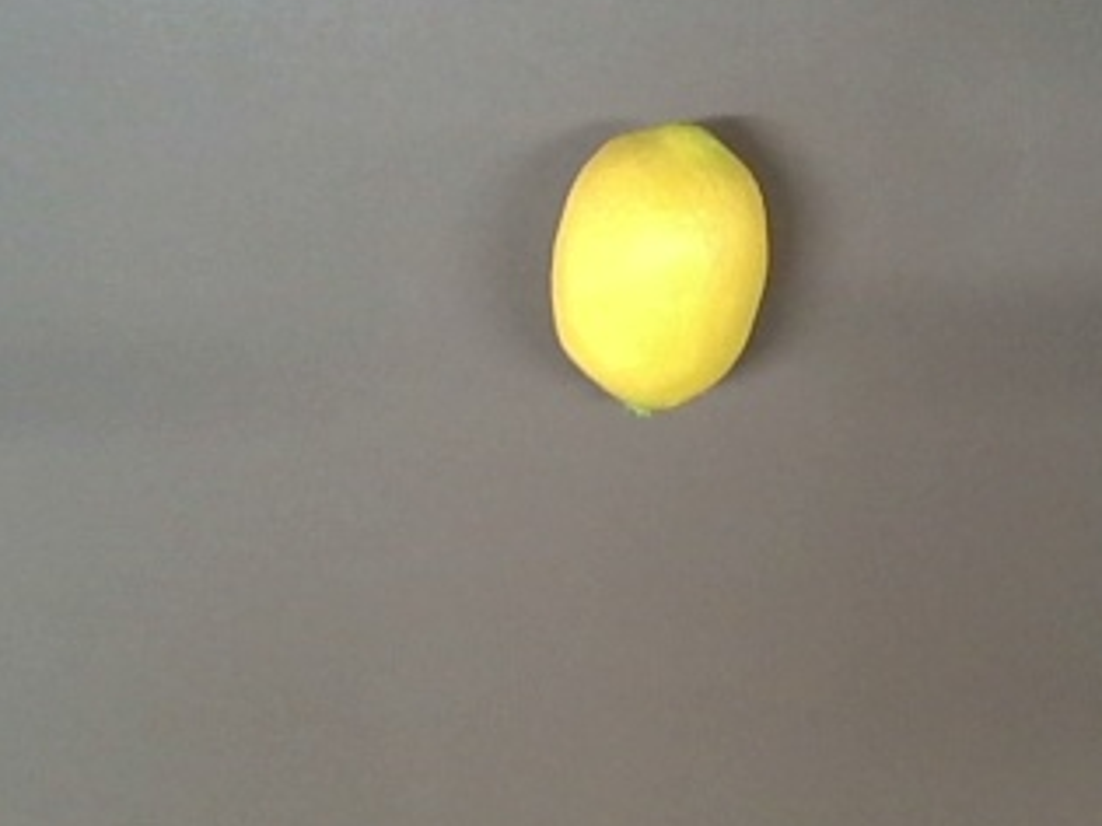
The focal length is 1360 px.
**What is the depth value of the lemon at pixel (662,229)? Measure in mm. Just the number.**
375

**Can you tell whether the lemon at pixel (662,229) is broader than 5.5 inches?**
no

